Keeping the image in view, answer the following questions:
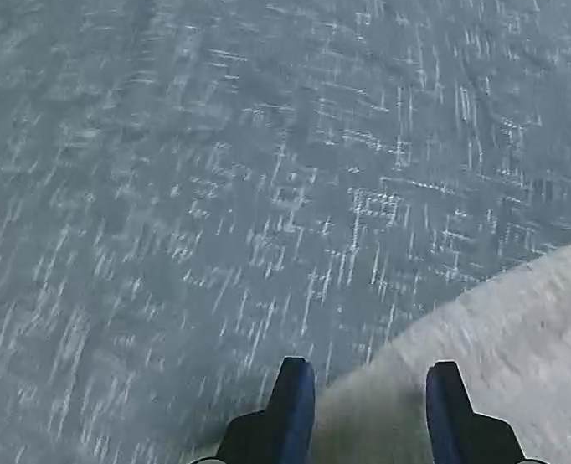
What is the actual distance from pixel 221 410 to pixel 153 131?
0.403ft

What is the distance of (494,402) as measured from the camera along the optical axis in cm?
15.4

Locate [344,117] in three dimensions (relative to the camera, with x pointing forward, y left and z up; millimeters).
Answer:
(225, -26, 51)

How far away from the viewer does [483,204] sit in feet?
0.677

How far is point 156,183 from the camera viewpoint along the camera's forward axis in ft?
0.699

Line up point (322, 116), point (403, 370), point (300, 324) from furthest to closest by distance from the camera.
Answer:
point (322, 116) → point (300, 324) → point (403, 370)

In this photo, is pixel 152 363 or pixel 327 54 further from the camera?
pixel 327 54

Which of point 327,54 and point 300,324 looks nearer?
point 300,324

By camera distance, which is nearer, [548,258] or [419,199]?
[548,258]

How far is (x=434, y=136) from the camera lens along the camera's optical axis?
221 mm

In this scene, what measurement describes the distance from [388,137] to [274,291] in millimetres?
85

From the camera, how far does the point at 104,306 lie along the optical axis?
19.0cm

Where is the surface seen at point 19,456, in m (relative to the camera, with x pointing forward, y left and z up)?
(0.163, 0.103, -0.082)

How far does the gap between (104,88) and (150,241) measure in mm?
88

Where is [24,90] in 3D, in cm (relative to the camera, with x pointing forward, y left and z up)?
(23.7, 13.8, 7.2)

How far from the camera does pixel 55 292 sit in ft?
0.629

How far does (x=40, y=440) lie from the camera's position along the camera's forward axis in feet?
0.544

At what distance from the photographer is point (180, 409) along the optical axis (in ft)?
0.574

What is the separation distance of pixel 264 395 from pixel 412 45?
0.595ft

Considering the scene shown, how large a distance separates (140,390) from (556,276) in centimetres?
15.6

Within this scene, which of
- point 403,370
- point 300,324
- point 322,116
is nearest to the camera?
point 403,370

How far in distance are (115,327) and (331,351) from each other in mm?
82

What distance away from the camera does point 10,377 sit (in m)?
0.175
